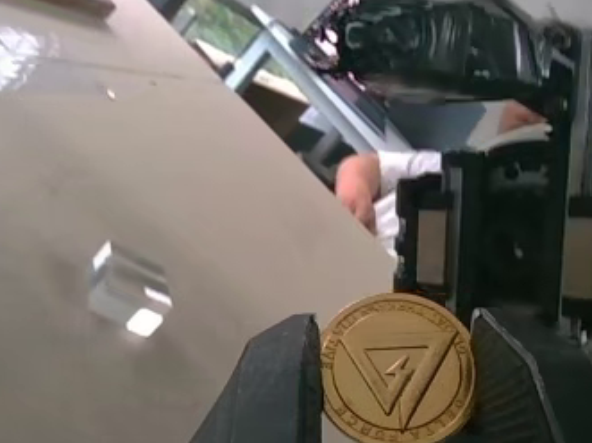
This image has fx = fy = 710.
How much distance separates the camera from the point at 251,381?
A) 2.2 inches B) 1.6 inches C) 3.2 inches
C)

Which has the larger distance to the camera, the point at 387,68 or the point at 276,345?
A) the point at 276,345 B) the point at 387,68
B)

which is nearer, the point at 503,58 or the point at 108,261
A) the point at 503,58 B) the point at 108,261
A)

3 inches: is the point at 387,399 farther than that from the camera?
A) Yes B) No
A)

